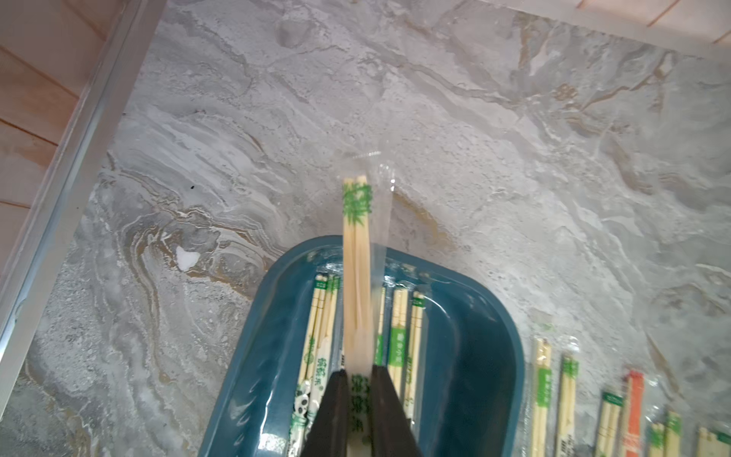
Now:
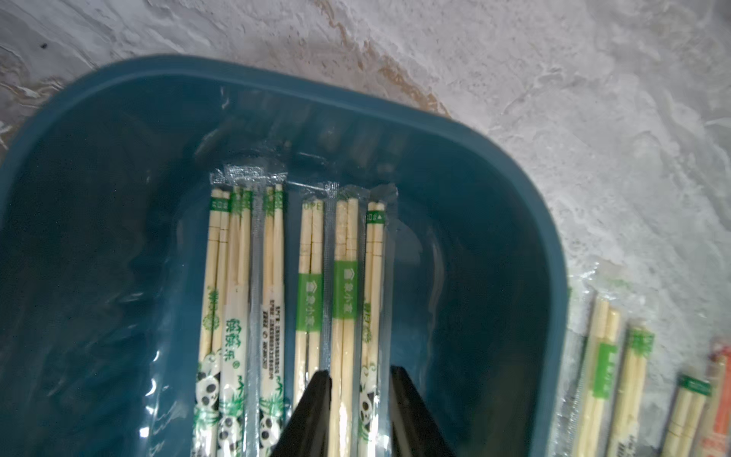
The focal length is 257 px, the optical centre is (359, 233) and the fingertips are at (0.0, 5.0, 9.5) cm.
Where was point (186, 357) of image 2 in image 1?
[289, 379]
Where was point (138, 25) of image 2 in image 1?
[246, 173]
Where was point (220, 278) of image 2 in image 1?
[316, 331]
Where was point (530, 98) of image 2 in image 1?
[485, 208]
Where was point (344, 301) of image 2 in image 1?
[396, 354]
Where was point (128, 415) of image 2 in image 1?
[257, 413]
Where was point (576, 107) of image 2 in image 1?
[516, 212]
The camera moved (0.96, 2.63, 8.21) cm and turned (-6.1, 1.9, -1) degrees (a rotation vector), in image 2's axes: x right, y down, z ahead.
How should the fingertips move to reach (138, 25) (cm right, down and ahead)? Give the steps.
Match in image 1: (246, 173)
Lens distortion: small
With the camera's turn undone = (246, 173) rotated by (6.1, -1.9, 1) degrees = (233, 140)
Shift in y = 140 − 25 = 115 px
Pixels from centre = 140 − 233 = -93 px
Depth = (focal length × move down − pixels from centre × move ahead) / shift = (257 × 2.63 − (-93) × 8.21) / 115 = (675.91 − (-763.53)) / 115 = 1439.44 / 115 = 12.5 cm
Right of the camera ≈ -10.8 cm
Down from the camera ≈ -9.5 cm
Offset = (right, down, depth) − fingertips = (-10.8, -9.5, 12.5) − (0.0, 5.0, 9.5) = (-10.8, -14.5, 3.0) cm
Between the fingers? no
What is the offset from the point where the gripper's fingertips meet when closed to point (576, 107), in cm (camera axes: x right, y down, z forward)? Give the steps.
Match in image 1: (516, 212)
Lens distortion: small
With the camera's turn undone = (516, 212) rotated by (6.1, -1.9, 1) degrees = (507, 187)
Shift in y = 187 − 107 = 80 px
Pixels from centre = 187 − 233 = -46 px
Depth = (focal length × move down − pixels from centre × move ahead) / shift = (257 × 2.63 − (-46) × 8.21) / 80 = (675.91 − (-377.66)) / 80 = 1053.57 / 80 = 13.2 cm
Right of the camera ≈ 11.2 cm
Down from the camera ≈ -6.1 cm
Offset = (right, down, depth) − fingertips = (11.2, -6.1, 13.2) − (0.0, 5.0, 9.5) = (11.2, -11.1, 3.7) cm
Between the fingers? no
